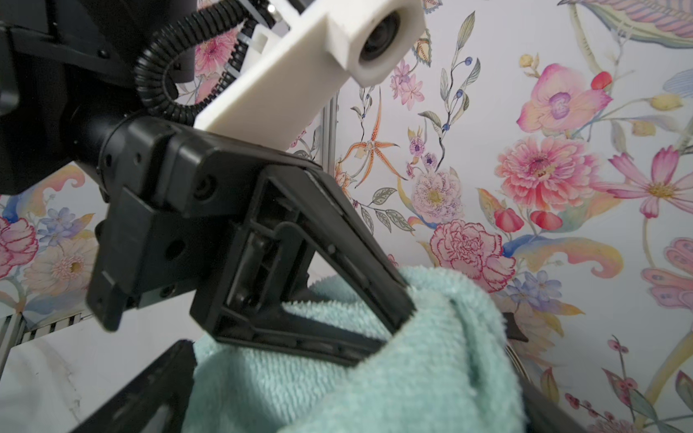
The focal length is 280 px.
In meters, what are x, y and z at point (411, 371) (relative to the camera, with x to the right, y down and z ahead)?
(0.014, 0.033, 0.067)

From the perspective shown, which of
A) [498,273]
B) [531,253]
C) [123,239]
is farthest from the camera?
[498,273]

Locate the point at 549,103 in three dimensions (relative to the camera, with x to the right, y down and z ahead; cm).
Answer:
(27.2, -14.4, 38.9)

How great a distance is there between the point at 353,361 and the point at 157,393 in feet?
0.184

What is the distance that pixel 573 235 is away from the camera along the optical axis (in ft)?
1.356

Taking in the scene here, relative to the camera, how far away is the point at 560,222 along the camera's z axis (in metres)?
0.420

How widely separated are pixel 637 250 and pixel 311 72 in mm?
463

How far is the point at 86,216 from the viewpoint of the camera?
523 millimetres

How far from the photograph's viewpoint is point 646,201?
0.348 metres

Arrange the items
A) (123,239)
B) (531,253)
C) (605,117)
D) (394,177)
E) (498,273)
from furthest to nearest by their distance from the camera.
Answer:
(394,177) → (498,273) → (531,253) → (605,117) → (123,239)

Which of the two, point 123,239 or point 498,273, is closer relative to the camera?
point 123,239

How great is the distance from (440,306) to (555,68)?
429 millimetres

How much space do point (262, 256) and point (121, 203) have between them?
44mm

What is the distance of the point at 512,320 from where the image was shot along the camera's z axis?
51.3cm

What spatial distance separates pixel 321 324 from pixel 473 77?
47.7 cm

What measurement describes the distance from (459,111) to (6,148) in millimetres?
528

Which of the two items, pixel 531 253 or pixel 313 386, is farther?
pixel 531 253

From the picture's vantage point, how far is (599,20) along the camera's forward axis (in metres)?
0.330

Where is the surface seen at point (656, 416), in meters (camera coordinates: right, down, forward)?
(0.394, 0.237, 0.401)

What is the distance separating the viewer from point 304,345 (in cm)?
9.5

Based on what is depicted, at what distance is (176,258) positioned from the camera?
85 mm

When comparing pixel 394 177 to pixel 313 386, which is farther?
pixel 394 177

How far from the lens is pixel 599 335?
42.3 cm
